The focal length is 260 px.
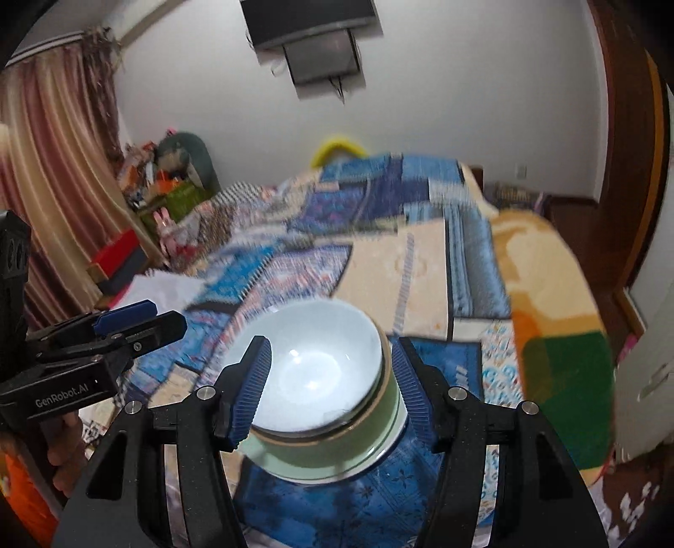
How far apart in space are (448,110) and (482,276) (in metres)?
1.421

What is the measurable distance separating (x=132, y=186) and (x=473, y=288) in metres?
2.040

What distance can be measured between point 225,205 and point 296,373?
3.287ft

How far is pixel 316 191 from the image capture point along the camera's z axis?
865 millimetres

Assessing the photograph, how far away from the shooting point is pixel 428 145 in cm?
139.4

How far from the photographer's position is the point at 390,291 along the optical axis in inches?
14.43

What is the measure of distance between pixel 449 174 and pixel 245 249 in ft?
2.197

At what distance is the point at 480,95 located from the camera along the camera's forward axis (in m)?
1.083

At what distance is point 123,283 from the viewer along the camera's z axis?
0.895 m

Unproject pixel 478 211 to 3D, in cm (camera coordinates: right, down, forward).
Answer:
(35.5, -16.4, 53.2)

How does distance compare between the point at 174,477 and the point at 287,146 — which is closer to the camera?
the point at 174,477

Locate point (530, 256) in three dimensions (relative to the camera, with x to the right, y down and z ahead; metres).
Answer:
(0.317, -0.039, 0.321)

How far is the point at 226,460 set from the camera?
226 mm

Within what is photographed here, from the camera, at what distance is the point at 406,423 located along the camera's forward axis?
21.1cm

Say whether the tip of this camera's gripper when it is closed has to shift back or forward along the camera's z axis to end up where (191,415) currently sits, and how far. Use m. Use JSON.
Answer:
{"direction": "back", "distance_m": 0.064}

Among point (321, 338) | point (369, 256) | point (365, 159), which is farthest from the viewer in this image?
point (365, 159)

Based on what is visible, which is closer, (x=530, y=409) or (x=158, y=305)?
(x=530, y=409)

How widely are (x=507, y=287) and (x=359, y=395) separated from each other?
28.0cm

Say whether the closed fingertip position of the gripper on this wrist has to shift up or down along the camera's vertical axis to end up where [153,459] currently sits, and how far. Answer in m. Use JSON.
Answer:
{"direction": "down", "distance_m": 0.020}

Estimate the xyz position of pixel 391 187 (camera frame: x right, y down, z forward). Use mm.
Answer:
(183, -275, 723)

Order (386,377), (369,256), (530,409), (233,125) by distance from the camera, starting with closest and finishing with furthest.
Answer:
(530,409) < (386,377) < (369,256) < (233,125)

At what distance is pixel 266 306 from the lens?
42.5 cm

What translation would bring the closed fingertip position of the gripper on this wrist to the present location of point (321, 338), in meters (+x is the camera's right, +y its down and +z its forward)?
(-0.009, 0.023, 0.136)

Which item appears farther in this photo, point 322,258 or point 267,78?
point 267,78

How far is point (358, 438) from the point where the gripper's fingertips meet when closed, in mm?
114

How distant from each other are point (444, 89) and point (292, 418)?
5.593ft

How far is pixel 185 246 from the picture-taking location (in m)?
1.033
